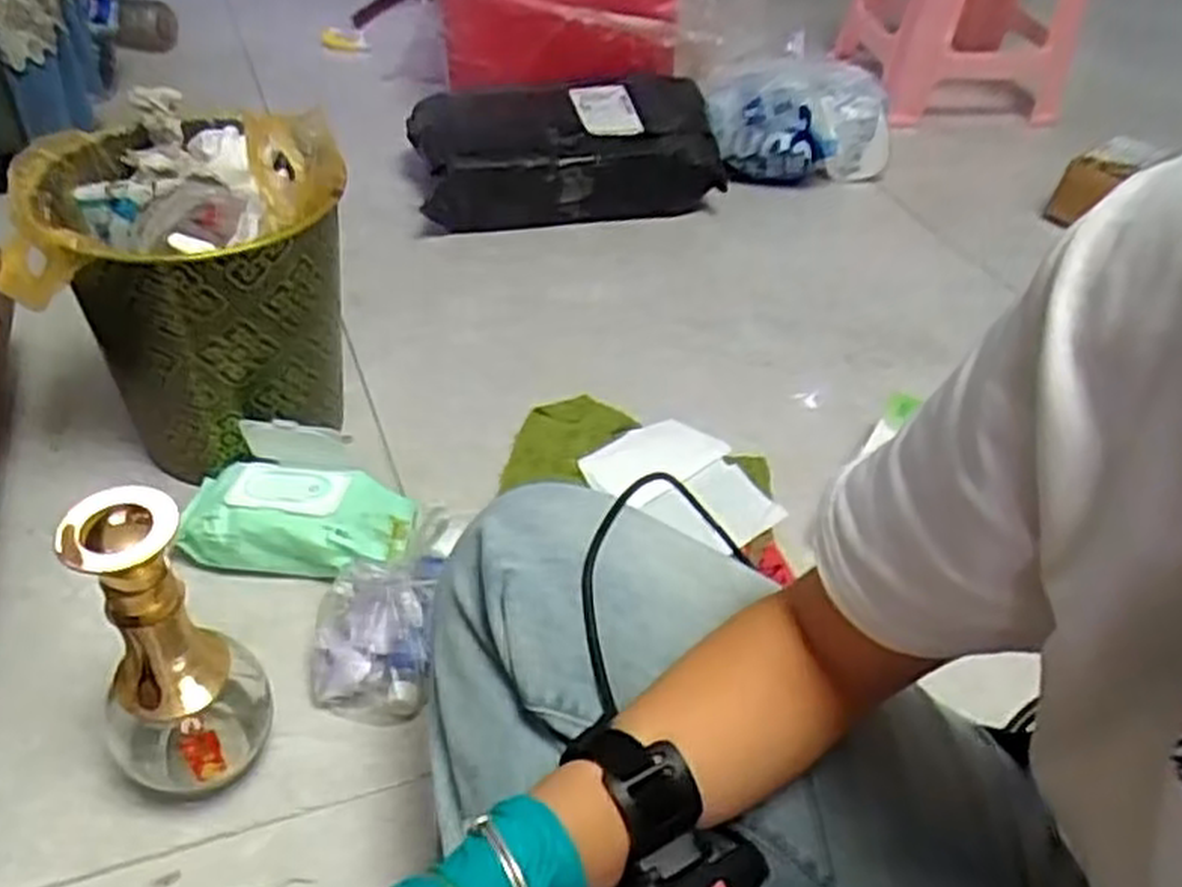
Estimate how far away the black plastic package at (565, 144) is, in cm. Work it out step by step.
Edge pixels: (421, 165), (715, 140)
Actual size ≈ 39.6 cm
Apparent size = √((715 - 421)² + (165 - 140)²) = 295 px
Focal length ≈ 930 px
Distance from the camera = focal length · actual size / apparent size = 930 · 39.6 / 295 = 124.8 cm
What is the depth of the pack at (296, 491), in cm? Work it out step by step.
Edge pixels: (183, 511), (414, 530)
Actual size ≈ 19.3 cm
Apparent size = √((414 - 183)² + (530 - 511)²) = 232 px
Distance from the camera = focal length · actual size / apparent size = 930 · 19.3 / 232 = 77.4 cm
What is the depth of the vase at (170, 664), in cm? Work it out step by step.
Edge pixels: (121, 486), (207, 796)
Actual size ≈ 19.9 cm
Apparent size = √((207 - 121)² + (796 - 486)²) = 322 px
Distance from the camera = focal length · actual size / apparent size = 930 · 19.9 / 322 = 57.5 cm
